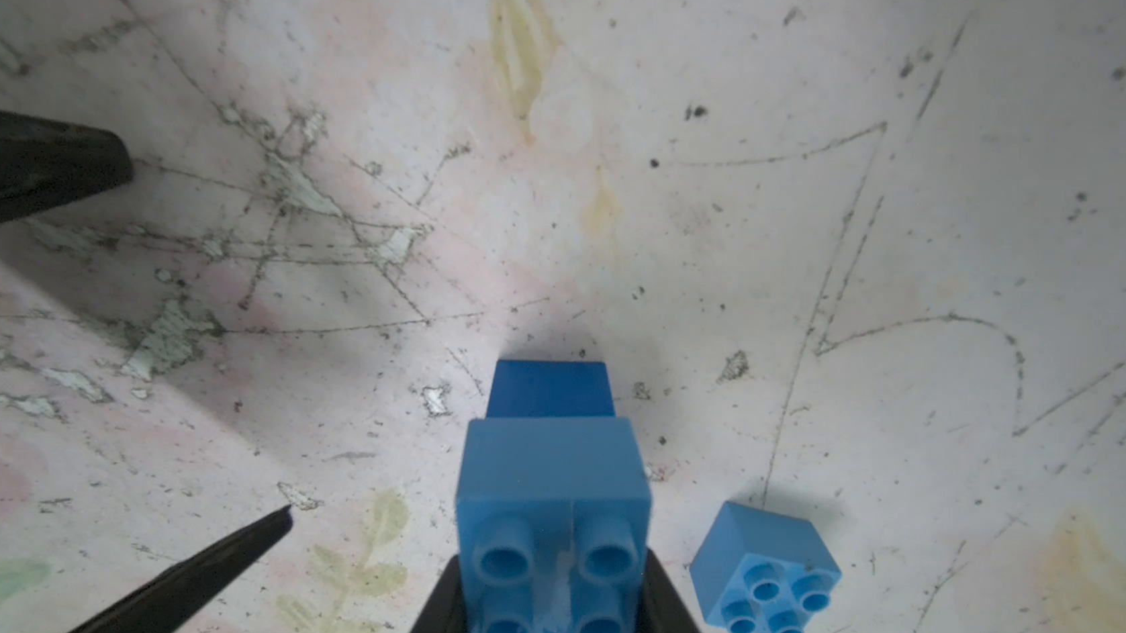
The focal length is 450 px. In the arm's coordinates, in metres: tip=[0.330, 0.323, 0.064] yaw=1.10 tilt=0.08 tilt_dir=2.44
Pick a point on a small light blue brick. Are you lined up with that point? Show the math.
Small light blue brick: pixel (767, 574)
Spot straight below the gripper: (547, 580)
Error right in the picture ~ 0.067 m
Error up in the picture ~ -0.032 m
Picture right, in the arm's axes = (cos(yaw), sin(yaw)) = (cos(1.10), sin(1.10)) = (0.454, 0.891)
Picture up, in the arm's axes = (-sin(yaw), cos(yaw)) = (-0.891, 0.454)
Move = error right * picture right + error up * picture up = 0.067 * (0.454, 0.891) + (-0.032) * (-0.891, 0.454) = (0.059, 0.045) m
New position = tip + move = (0.330, 0.323) + (0.059, 0.045) = (0.389, 0.368) m
Distance to move = sqrt(0.059**2 + 0.045**2) = 0.074 m
Lined up (within 0.02 m)? 0.074 >= 0.02, so no
